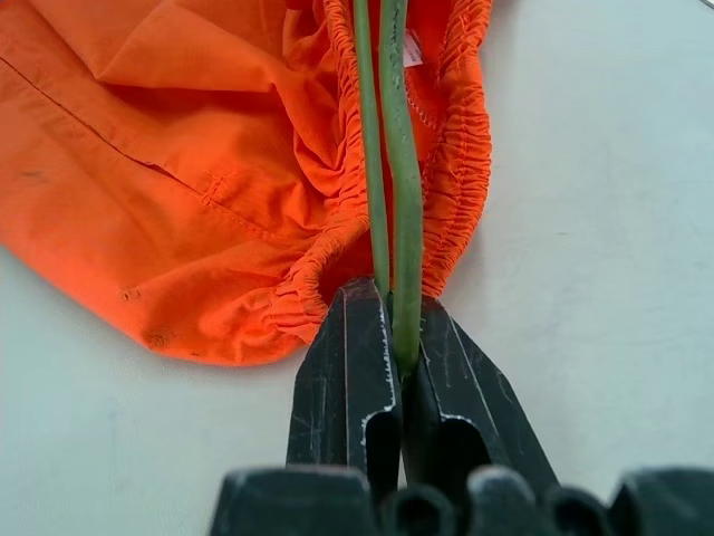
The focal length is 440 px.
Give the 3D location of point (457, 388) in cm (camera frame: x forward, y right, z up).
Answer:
(6.3, 1.5, -1.7)

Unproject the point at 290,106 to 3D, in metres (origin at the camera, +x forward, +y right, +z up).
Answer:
(0.135, -0.018, 0.049)

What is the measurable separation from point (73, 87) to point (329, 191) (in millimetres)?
98

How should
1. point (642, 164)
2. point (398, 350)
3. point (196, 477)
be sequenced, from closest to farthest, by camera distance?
point (398, 350) → point (196, 477) → point (642, 164)

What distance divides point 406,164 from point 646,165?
13.9 centimetres

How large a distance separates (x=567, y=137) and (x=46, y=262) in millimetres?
184

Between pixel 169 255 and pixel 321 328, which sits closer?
pixel 321 328

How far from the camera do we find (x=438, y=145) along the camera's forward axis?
0.109 metres

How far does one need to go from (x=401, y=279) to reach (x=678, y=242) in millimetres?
133

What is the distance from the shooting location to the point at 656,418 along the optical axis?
125 mm

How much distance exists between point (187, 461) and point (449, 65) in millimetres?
126

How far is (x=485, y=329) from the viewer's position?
0.445ft

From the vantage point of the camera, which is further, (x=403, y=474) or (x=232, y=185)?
(x=232, y=185)

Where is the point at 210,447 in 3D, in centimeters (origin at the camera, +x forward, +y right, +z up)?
(12.0, -3.8, -4.9)

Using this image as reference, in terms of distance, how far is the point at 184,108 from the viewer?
0.151 metres

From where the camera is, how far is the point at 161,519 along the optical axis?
0.113 metres

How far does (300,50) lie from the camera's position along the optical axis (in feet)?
0.467

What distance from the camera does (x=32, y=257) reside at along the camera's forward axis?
0.435 ft

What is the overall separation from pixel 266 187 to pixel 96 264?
0.174ft

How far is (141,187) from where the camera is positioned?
13.6 centimetres

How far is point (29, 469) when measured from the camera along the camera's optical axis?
0.118 metres

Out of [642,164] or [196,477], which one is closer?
[196,477]

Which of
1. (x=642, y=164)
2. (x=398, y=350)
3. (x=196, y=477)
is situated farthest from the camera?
(x=642, y=164)
